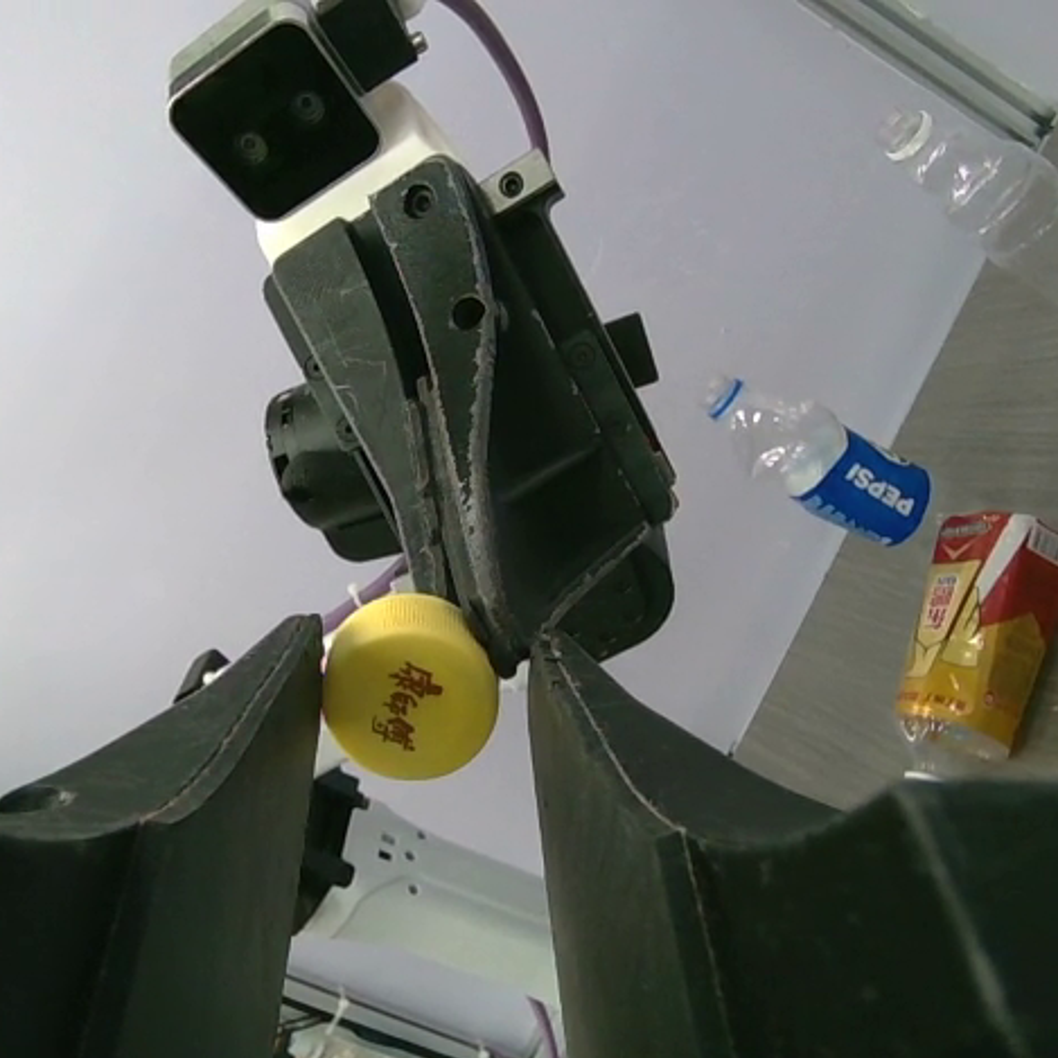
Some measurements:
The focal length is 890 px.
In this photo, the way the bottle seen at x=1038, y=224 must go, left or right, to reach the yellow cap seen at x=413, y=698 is left.
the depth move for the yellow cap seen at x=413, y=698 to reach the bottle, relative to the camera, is farther
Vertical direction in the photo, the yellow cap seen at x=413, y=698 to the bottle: up.
